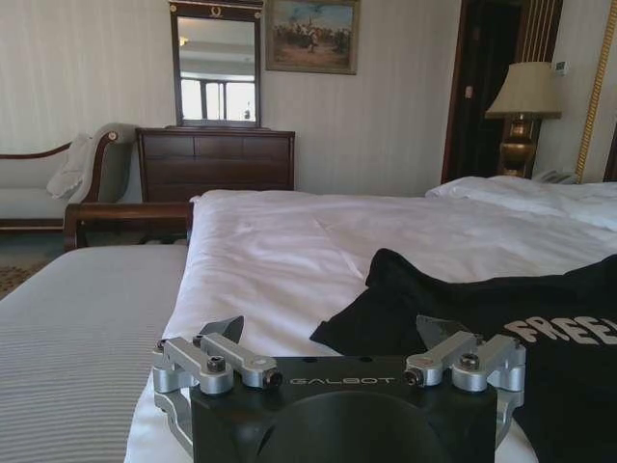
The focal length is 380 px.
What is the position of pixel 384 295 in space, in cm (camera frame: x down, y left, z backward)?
(8.4, -10.5, -54.3)

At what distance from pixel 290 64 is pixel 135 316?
2.936 meters

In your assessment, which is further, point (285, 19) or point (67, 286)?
point (285, 19)

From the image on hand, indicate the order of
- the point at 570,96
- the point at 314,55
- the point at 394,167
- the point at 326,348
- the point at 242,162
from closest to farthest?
the point at 326,348, the point at 570,96, the point at 242,162, the point at 314,55, the point at 394,167

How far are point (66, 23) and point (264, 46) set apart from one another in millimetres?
1504

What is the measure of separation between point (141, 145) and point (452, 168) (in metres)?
2.762

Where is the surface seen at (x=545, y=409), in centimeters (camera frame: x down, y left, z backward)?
(15.3, -20.8, -33.4)

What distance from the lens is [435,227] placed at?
41.00 inches

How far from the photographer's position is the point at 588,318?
53.8 cm

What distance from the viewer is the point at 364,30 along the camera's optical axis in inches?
131.04

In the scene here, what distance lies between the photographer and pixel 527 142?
2.418 m

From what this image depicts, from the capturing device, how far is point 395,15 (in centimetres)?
334.7

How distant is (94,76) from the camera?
2989 millimetres

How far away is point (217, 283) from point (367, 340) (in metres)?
0.296

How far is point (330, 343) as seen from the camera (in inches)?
17.79

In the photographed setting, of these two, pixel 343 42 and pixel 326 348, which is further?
pixel 343 42

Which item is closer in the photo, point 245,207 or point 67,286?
point 67,286

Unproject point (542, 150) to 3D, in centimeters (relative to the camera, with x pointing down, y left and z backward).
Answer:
(-58.0, -157.1, -255.7)

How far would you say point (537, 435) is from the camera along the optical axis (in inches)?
11.82

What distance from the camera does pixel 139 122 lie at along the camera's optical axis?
10.309ft

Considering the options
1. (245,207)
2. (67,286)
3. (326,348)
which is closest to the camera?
(326,348)

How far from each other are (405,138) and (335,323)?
3.454 metres

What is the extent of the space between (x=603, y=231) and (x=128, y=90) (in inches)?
128.83
